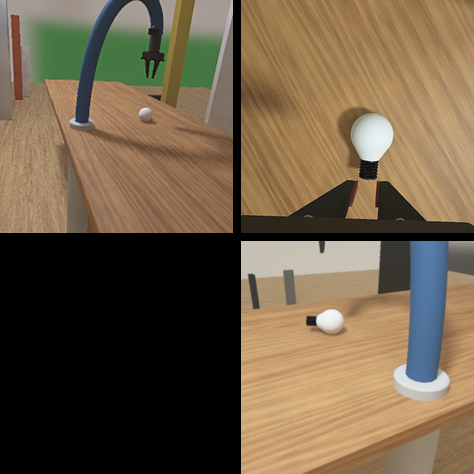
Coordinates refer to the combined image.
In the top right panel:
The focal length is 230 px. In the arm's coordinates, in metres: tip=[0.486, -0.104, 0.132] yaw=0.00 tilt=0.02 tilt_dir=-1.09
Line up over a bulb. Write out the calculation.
Bulb: pixel (371, 142)
Where the gripper would land: (373, 149)
Offset right in the picture ≈ -0.003 m
Offset up in the picture ≈ 0.009 m
Picture right, in the arm's axes = (cos(yaw), sin(yaw)) = (cos(0.00), sin(0.00)) = (1.000, 0.000)
Picture up, in the arm's axes = (-sin(yaw), cos(yaw)) = (0.000, 1.000)
Move = offset right · picture right + offset up · picture up = -0.003 · (1.000, 0.000) + 0.009 · (0.000, 1.000) = (-0.003, 0.009) m
Target = tip + move = (0.486, -0.104) + (-0.003, 0.009) = (0.483, -0.095) m
Distance to move = √((-0.003)² + 0.009²) = 0.009 m
Lined up before the move (within 0.02 m)? 0.009 < 0.02, so yes
